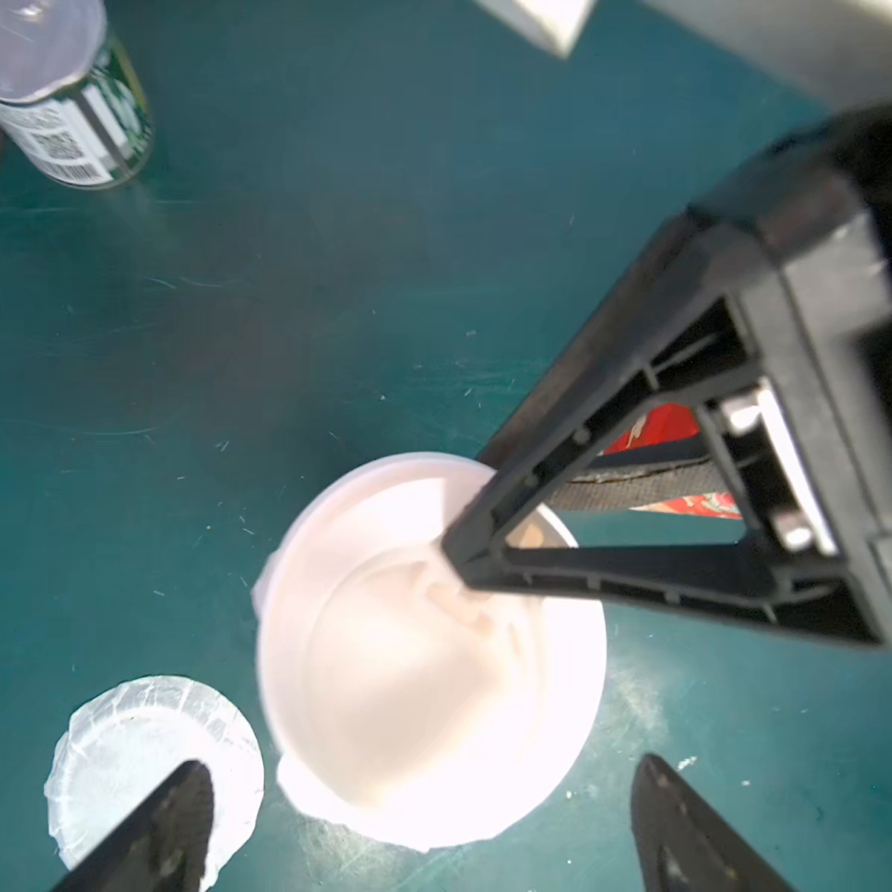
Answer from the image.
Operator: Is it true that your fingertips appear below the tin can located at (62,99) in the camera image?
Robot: yes
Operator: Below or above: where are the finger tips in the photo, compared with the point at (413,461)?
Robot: below
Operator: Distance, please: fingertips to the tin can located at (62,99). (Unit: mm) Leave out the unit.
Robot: 297
